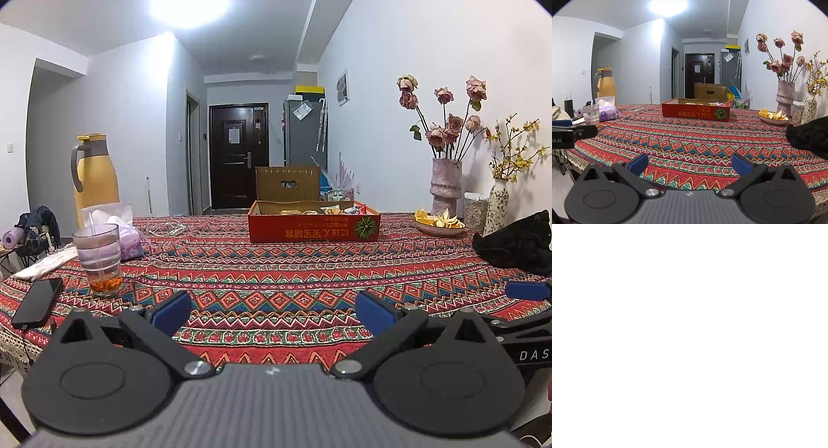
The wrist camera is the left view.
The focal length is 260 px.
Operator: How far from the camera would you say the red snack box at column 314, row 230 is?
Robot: 0.62 metres
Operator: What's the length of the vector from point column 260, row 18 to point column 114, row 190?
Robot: 2.94 metres
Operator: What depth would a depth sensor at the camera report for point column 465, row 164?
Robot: 0.81 metres
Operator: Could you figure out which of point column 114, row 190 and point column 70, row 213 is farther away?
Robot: point column 70, row 213
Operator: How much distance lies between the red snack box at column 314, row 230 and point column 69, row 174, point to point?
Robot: 3.69 metres
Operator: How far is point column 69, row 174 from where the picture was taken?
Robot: 2.69 metres
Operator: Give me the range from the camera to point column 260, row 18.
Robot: 2.29 metres
